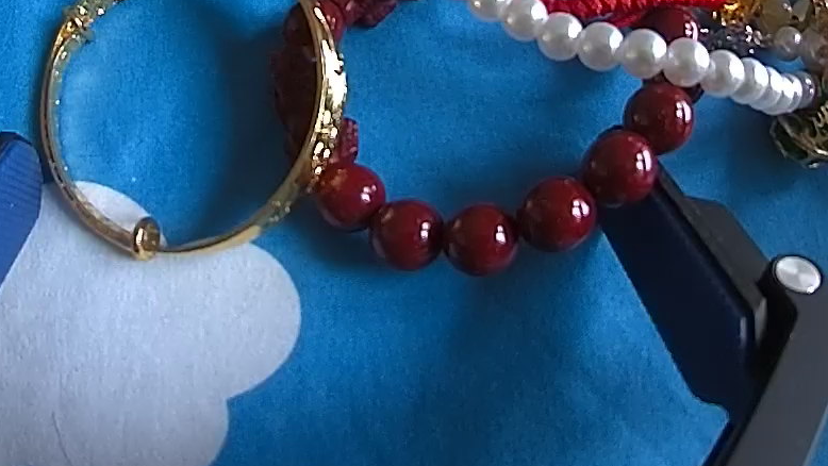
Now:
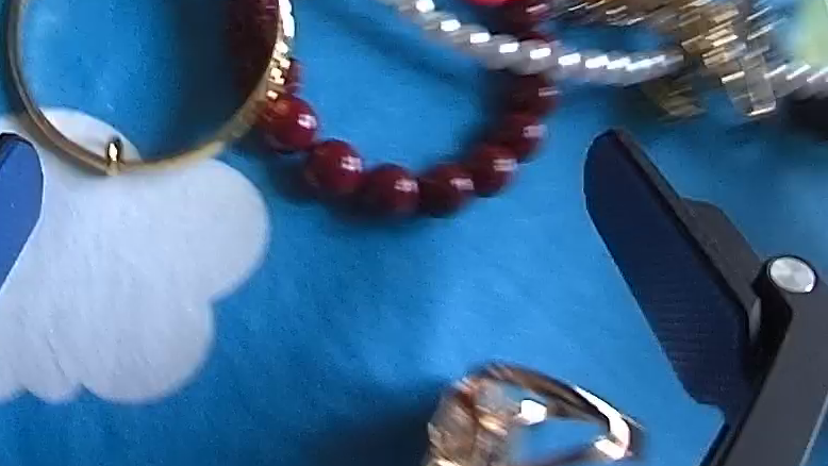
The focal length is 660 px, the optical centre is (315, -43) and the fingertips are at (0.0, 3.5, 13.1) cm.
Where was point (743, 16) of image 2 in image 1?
out of view
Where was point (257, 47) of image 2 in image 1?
[298, 113]
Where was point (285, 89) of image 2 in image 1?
[336, 161]
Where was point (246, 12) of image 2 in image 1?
[288, 69]
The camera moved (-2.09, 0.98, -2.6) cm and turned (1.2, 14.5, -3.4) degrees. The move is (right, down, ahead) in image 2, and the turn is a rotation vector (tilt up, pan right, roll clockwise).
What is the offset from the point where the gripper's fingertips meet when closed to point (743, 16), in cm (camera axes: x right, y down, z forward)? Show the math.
In image 1: out of view, so can't triangulate
Depth ≈ 15.3 cm
Right of the camera ≈ 11.7 cm
Down from the camera ≈ 1.6 cm
Offset = (right, down, depth) − fingertips = (11.7, 1.6, 15.3) − (0.0, 3.5, 13.1) = (11.7, -1.9, 2.2) cm
Between the fingers? no
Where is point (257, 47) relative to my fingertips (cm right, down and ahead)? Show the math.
In image 1: (298, 113)
Lens distortion: small
Without the rotation = (298, 113) rotated by (-1.2, -14.5, 3.4) degrees = (115, 128)
Parallax in x = 115 − 257 = -142 px
Pixels from centre = 115 − 315 = -200 px
Depth = (focal length × move right − pixels from centre × move ahead) ÷ parallax = (660 × (-2.09) − (-200) × (-2.6)) ÷ (-142) = (-1379.4 − 520) ÷ (-142) = -1899.4 ÷ (-142) = 13.4 cm
Right of the camera = (x − centre x) × depth ÷ focal length = (257 − 315) × 13.4 ÷ 660 = -1.2 cm
Down from the camera = (y − centre y) × depth ÷ focal length = (47 − (-43)) × 13.4 ÷ 660 = 1.8 cm
Offset = (right, down, depth) − fingertips = (-1.2, 1.8, 13.4) − (0.0, 3.5, 13.1) = (-1.2, -1.7, 0.3) cm
Between the fingers? maybe
